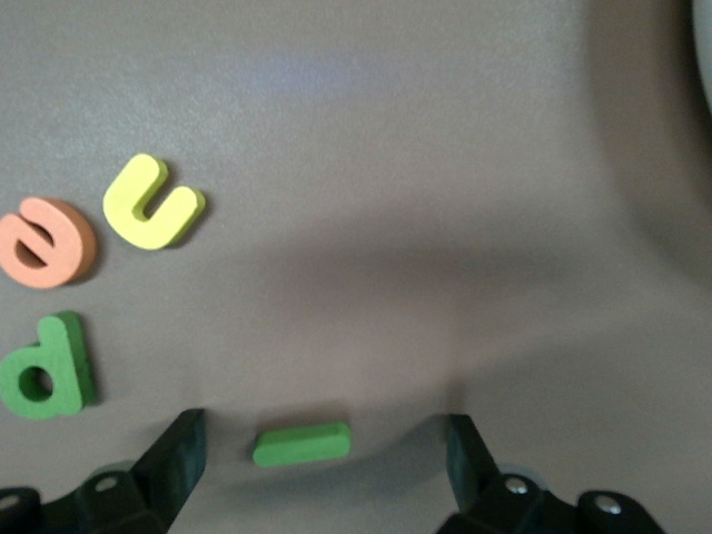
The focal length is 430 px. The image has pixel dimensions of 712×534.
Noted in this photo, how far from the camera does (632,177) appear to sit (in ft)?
0.456

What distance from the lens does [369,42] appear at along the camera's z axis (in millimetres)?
132

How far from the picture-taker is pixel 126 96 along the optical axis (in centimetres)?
13.1

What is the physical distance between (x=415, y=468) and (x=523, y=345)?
57mm

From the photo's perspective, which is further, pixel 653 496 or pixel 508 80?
pixel 653 496

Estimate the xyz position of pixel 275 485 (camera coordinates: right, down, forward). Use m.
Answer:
(-0.029, 0.076, 0.150)

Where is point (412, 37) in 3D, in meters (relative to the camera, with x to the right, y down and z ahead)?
(0.016, -0.071, 0.132)

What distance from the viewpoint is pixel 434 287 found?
0.142m

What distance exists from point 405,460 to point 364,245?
77 mm

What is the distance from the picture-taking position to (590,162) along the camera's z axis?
0.453 ft

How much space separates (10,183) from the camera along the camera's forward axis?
0.437 ft

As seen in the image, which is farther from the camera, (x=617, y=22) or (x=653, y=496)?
(x=653, y=496)

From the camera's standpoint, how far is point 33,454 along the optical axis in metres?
0.145

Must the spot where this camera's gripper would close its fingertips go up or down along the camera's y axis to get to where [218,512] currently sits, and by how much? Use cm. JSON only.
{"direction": "down", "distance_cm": 2.6}

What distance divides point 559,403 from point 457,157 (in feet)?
0.302

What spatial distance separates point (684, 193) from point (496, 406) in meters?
0.094

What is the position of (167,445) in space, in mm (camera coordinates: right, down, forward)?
(-56, 52, 126)

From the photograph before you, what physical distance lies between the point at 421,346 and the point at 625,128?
9.6 cm

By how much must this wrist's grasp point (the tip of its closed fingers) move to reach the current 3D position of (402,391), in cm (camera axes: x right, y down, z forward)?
(2.6, -1.8, -1.7)

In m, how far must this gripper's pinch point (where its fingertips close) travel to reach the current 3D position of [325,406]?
0.021

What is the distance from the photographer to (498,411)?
14.9cm

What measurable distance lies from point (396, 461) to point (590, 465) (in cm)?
7.0

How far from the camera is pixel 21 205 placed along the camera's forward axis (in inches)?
4.95

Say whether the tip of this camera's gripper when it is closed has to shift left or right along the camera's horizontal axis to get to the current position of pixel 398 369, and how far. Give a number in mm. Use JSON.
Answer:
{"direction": "right", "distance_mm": 24}

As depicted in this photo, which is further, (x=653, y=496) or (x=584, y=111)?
(x=653, y=496)
